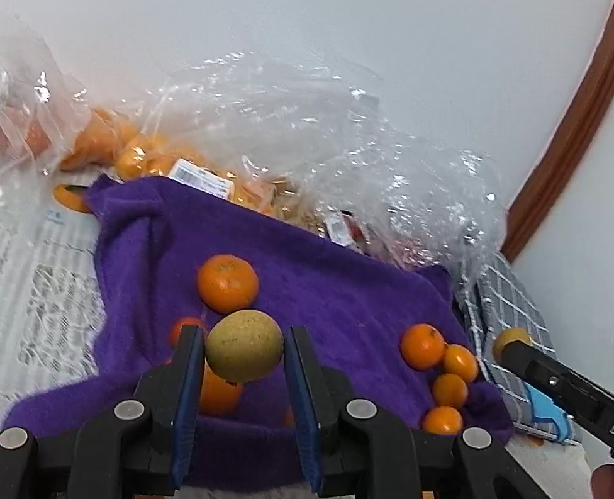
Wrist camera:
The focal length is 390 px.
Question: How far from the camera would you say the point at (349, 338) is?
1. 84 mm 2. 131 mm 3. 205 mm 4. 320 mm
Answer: 4

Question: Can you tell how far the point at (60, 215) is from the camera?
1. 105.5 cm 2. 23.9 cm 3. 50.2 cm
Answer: 2

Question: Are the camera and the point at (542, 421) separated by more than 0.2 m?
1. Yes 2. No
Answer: 1

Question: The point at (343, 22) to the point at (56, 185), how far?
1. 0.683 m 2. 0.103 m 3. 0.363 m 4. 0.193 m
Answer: 3

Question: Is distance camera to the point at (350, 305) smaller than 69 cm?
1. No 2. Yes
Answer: 2

